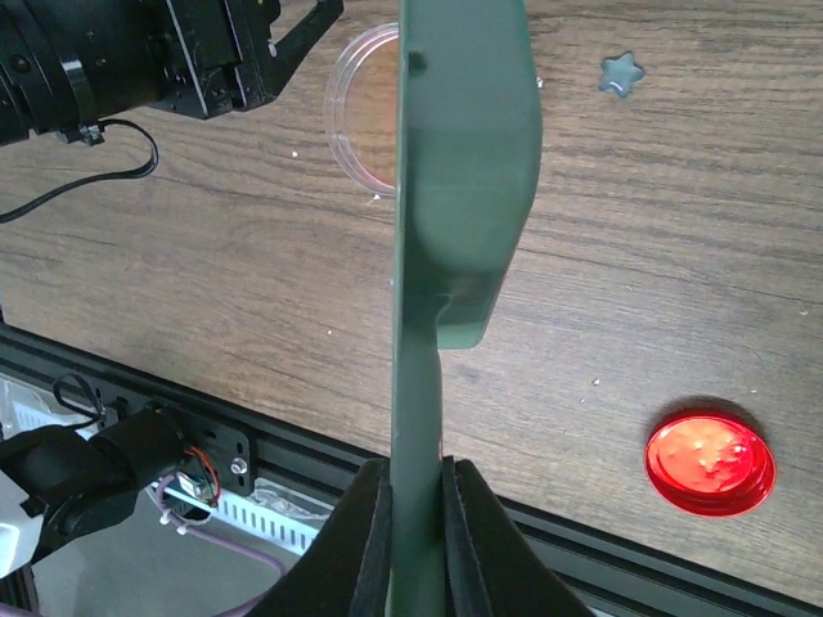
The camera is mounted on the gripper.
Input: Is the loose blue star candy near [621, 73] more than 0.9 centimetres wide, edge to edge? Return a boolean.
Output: True
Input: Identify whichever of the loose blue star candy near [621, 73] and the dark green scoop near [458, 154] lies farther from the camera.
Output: loose blue star candy
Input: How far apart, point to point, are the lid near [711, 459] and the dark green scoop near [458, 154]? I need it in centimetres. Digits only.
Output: 29.2
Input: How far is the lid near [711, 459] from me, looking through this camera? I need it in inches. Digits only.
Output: 11.4
